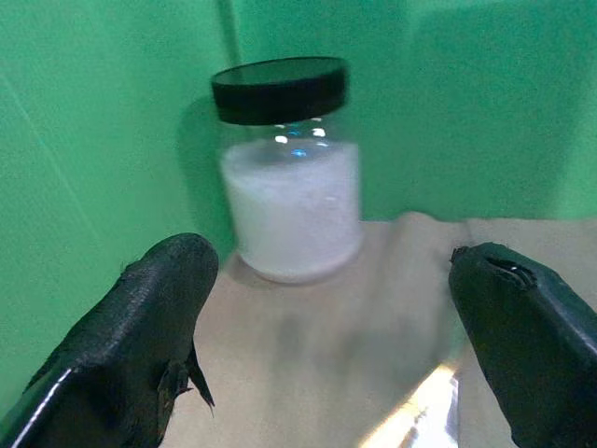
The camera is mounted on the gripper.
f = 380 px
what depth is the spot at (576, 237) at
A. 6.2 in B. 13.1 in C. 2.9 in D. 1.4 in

B

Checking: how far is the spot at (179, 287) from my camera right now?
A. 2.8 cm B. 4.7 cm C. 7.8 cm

C

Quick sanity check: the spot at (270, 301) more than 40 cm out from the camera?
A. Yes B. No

B

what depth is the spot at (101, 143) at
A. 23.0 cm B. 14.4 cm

A

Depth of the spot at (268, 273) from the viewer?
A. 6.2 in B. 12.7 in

B

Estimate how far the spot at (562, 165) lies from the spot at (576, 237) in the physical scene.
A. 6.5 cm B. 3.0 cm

A

